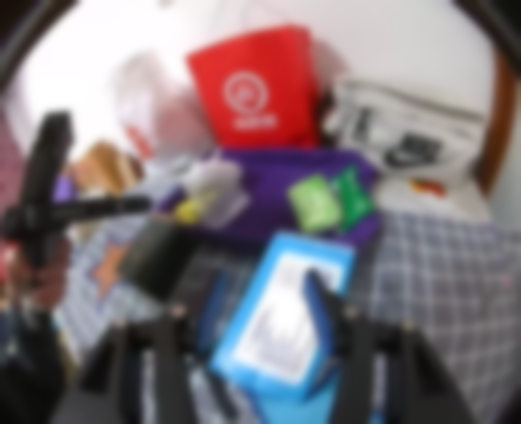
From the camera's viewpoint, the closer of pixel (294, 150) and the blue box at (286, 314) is the blue box at (286, 314).
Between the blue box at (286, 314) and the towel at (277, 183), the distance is 25.1 centimetres.
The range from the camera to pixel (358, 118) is 29.3 centimetres.
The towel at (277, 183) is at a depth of 36.2 centimetres.
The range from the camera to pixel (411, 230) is 24.0 centimetres.
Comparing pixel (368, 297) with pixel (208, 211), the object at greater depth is pixel (208, 211).
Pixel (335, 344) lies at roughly 6.2 centimetres from the camera.
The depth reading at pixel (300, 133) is 35.3 centimetres.
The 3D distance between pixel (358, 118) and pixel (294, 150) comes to 13.7 centimetres.
